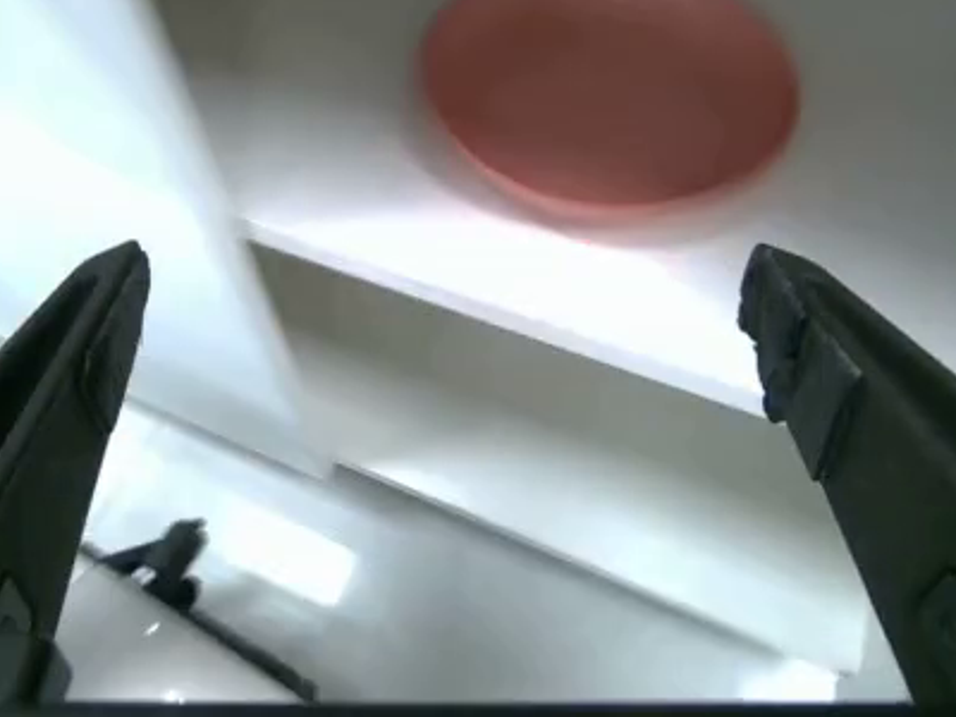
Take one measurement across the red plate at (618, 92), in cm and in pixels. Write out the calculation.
Actual size ≈ 16.2 cm
Endpoints: (419, 92), (799, 92)
Size in the image = 799 − 419 = 380 px
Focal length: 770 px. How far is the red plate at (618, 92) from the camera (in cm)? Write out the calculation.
Distance = focal length × actual size / size in the image = 770 × 16.2 / 380 = 32.8 cm
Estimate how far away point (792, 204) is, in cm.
31.2
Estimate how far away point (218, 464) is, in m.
0.711
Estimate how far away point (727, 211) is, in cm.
31.5
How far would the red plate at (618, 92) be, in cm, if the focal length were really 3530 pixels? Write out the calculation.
Distance = focal length × actual size / size in the image = 3530 × 16.2 / 380 = 150.5 cm
